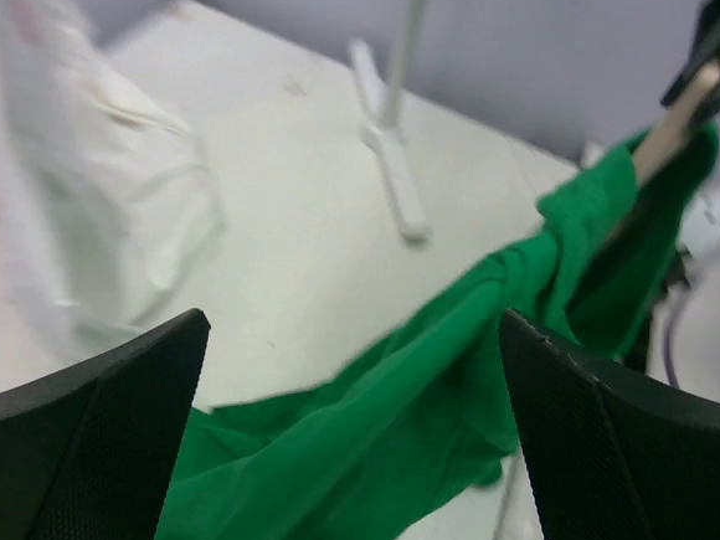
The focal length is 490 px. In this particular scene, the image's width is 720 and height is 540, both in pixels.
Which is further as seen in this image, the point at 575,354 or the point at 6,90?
the point at 6,90

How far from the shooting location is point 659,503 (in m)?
0.068

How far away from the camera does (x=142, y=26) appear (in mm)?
730

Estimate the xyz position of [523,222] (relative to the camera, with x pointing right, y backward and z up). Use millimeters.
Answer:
(221, -647, 64)

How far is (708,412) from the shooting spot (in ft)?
0.235

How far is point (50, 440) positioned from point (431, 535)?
0.422 m

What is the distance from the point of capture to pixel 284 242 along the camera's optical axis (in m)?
0.567

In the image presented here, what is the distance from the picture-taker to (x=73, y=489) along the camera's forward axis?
85 millimetres

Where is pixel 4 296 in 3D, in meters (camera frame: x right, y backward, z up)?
(-0.351, -0.484, -0.026)

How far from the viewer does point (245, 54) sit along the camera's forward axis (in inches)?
28.89

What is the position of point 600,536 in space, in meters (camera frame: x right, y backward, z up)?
(0.043, -0.086, -0.048)

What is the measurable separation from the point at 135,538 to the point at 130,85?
0.585 metres

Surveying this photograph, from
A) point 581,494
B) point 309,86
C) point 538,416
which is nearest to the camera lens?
point 581,494

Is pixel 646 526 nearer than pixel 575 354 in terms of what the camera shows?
Yes

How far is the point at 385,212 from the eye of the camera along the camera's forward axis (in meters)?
0.613

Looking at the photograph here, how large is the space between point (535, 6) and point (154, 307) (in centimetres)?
60.6

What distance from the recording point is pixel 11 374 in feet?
1.468

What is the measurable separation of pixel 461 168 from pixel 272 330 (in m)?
0.354

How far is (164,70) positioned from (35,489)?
72.7 cm

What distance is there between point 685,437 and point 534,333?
60mm

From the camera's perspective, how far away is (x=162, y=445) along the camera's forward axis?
0.119 meters

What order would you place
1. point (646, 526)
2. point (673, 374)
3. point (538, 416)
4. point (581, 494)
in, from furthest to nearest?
point (673, 374)
point (538, 416)
point (581, 494)
point (646, 526)

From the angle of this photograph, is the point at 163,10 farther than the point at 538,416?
Yes
